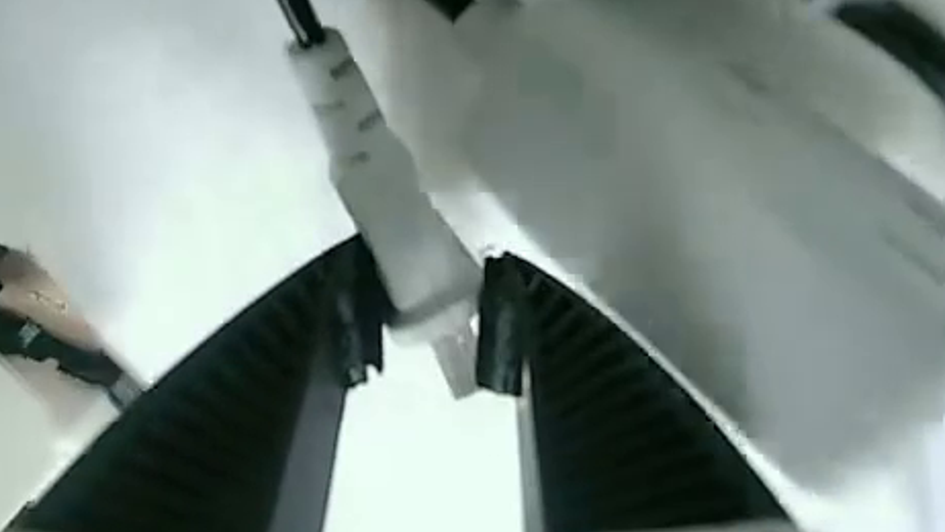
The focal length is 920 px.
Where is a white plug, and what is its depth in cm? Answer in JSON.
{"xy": [426, 267], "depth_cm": 12.2}
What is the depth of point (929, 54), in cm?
9.5
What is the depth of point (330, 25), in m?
0.12
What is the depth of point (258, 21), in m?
0.13
